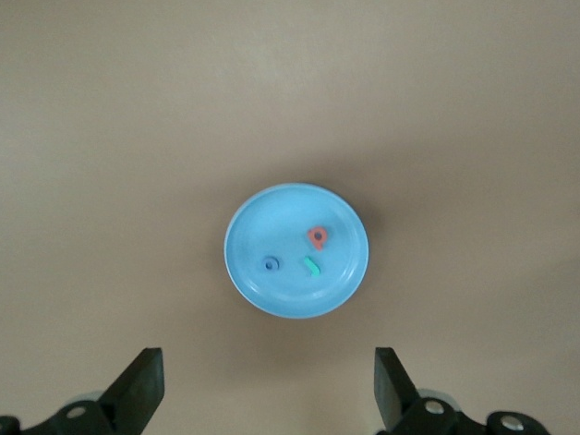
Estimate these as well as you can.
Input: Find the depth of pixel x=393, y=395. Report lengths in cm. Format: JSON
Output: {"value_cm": 12}
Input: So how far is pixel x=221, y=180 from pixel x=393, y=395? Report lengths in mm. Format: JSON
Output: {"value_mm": 406}
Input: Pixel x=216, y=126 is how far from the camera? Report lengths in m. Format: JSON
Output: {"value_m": 0.47}
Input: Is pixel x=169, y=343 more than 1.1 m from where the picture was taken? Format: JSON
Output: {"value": false}
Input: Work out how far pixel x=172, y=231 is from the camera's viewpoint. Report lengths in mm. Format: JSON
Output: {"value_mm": 511}
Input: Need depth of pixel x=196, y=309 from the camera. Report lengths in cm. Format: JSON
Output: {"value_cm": 54}
